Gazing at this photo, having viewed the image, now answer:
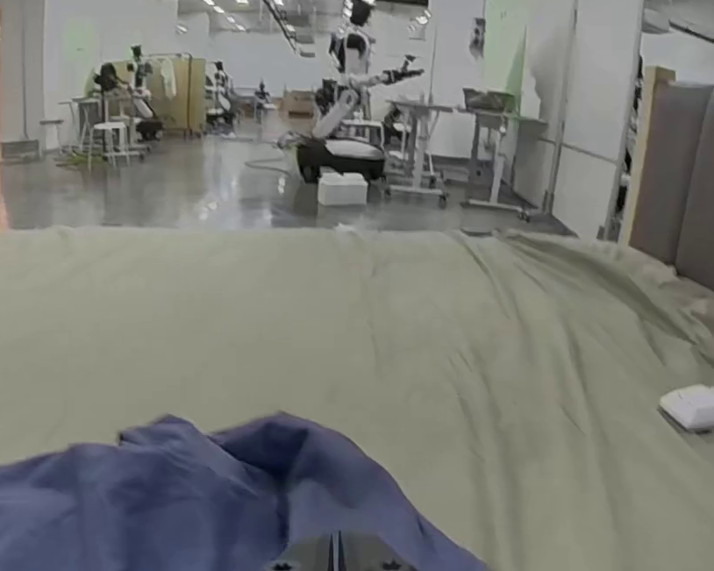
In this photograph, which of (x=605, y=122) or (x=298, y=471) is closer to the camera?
(x=298, y=471)

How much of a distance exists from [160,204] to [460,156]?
124.75 inches

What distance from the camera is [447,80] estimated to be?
5.320 meters

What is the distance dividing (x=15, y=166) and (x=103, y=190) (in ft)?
8.151

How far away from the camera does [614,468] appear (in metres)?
0.318

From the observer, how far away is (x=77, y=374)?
1.279 ft

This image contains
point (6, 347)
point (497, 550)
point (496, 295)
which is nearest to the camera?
point (497, 550)

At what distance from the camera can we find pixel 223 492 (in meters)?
0.251

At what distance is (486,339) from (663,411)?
0.634ft

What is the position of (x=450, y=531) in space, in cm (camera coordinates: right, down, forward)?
(5.5, 14.3, 26.4)

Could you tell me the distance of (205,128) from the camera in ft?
21.057

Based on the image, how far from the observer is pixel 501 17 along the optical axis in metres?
3.673

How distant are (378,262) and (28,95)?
22.009 feet

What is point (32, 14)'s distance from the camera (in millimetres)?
4967

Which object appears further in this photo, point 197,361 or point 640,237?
point 640,237

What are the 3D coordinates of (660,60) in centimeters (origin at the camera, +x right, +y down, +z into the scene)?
(488.9, -371.7, 661.9)

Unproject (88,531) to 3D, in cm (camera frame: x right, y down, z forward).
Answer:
(-13.6, 12.2, 20.6)

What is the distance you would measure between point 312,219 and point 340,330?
258.5 centimetres

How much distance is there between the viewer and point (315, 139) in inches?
153.92

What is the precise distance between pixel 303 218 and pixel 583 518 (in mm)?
2857

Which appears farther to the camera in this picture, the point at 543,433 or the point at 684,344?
the point at 684,344

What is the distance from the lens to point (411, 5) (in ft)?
20.601

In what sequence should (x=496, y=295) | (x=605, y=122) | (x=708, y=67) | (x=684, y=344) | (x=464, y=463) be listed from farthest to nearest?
(x=708, y=67), (x=605, y=122), (x=496, y=295), (x=684, y=344), (x=464, y=463)
